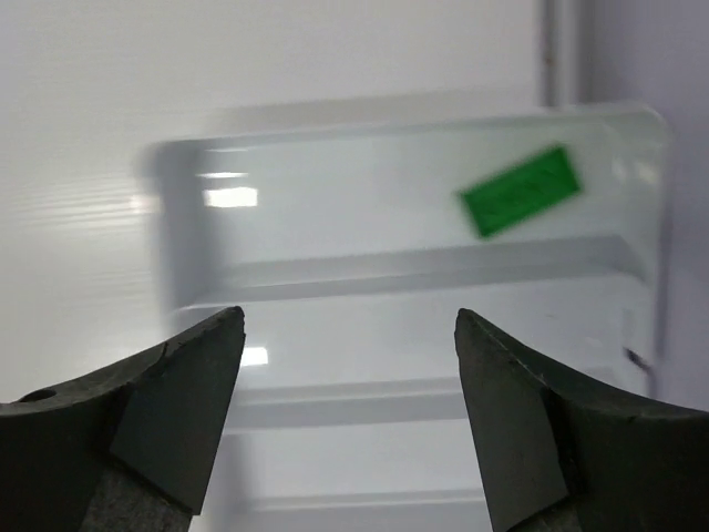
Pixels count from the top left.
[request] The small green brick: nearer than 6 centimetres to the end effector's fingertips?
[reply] Nope.
